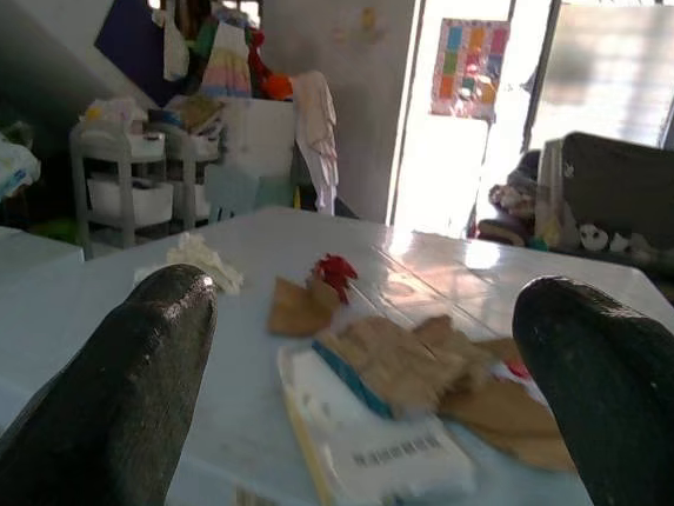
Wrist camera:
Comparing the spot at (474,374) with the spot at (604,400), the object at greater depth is the spot at (474,374).
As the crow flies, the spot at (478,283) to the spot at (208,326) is 65.0 centimetres.
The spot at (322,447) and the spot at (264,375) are 10.0 centimetres apart.
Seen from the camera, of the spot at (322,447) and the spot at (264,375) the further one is the spot at (264,375).
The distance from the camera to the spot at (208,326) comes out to 9.7 centimetres.
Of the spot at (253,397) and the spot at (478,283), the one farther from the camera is the spot at (478,283).
